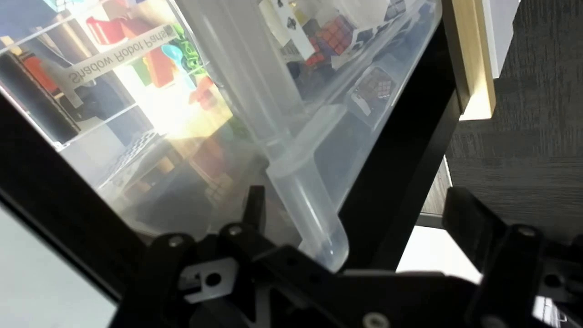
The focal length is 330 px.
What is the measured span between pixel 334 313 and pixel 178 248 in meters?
0.054

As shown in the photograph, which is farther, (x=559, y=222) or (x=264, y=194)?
(x=559, y=222)

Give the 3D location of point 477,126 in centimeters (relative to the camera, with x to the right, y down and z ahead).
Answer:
(77.4, -16.1, 140.8)

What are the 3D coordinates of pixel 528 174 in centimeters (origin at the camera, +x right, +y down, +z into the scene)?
(99.8, 3.9, 142.2)

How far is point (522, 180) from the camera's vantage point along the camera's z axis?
1.456 metres

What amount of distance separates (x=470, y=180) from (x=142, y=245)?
1734 millimetres

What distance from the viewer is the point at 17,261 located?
9.4cm

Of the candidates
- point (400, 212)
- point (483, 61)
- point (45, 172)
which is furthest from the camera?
point (483, 61)

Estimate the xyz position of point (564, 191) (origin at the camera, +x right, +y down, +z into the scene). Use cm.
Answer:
(112.2, 10.8, 138.7)

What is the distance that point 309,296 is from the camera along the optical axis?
79 mm

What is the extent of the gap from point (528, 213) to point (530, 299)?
5.931ft

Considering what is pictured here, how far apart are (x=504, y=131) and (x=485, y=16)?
1.171 meters

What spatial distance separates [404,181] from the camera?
28.4 cm

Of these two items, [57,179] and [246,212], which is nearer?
[57,179]

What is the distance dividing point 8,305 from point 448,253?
1974 mm

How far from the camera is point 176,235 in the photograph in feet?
0.355

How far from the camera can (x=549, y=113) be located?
123.1cm

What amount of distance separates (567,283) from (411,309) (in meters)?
0.068

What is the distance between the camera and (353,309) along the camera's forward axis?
72 mm

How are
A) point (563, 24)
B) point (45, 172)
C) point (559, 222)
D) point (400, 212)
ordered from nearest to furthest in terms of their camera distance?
1. point (45, 172)
2. point (400, 212)
3. point (563, 24)
4. point (559, 222)

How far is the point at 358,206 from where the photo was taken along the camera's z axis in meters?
0.276

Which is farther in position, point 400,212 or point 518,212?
point 518,212

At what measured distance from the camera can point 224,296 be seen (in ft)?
0.383
